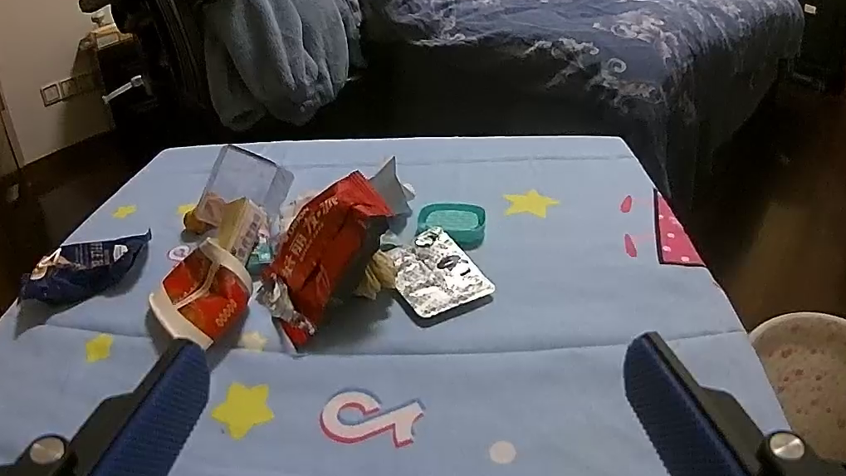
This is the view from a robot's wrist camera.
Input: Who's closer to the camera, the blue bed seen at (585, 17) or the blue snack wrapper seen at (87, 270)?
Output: the blue snack wrapper
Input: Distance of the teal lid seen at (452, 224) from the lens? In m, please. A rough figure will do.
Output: about 0.40 m
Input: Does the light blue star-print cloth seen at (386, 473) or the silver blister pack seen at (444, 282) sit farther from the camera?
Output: the silver blister pack
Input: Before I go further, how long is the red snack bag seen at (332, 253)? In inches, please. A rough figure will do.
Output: about 5 in
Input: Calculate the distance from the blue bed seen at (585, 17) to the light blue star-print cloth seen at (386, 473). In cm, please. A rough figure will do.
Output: about 81 cm
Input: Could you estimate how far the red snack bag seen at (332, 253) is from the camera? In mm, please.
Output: about 312 mm
